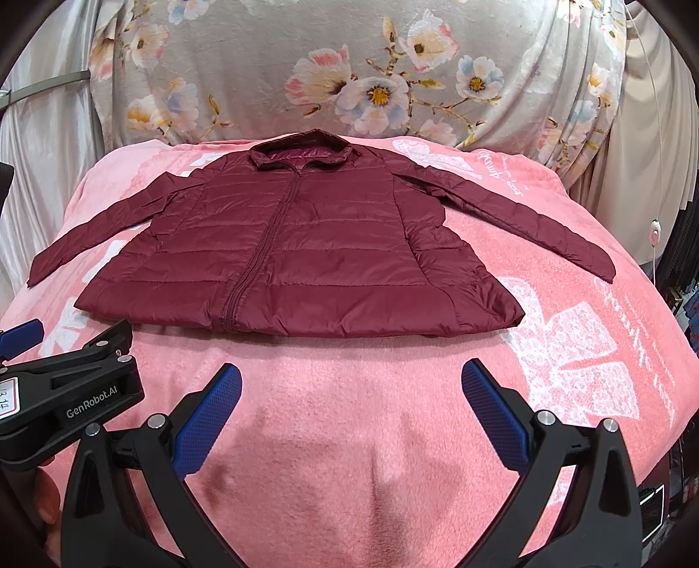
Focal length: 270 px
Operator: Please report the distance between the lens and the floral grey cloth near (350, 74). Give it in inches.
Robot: 22.0 inches
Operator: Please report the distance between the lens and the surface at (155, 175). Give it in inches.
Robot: 20.4 inches
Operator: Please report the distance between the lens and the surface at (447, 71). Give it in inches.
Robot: 21.4 inches
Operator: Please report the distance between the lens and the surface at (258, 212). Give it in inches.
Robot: 14.5 inches
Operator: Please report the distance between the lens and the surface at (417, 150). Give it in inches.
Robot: 26.9 inches
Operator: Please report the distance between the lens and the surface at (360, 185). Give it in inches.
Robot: 18.0 inches
